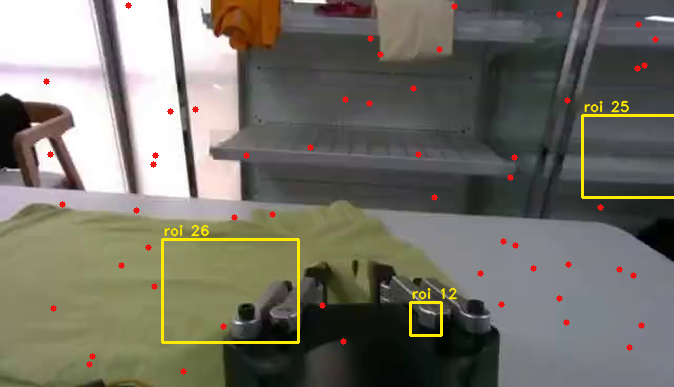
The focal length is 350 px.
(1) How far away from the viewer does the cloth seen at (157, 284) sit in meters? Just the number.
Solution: 0.321
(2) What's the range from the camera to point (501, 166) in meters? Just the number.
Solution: 1.020
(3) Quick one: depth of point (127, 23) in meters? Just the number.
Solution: 1.536
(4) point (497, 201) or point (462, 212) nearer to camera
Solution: point (497, 201)
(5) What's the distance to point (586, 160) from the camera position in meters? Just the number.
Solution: 1.116
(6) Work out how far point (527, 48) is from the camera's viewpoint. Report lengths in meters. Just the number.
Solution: 1.010
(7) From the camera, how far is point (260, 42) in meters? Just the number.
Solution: 0.931
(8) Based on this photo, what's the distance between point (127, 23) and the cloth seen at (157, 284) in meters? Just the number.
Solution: 1.682
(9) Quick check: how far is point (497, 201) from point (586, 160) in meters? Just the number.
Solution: 0.302
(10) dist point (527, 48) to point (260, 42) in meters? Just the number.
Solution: 0.764
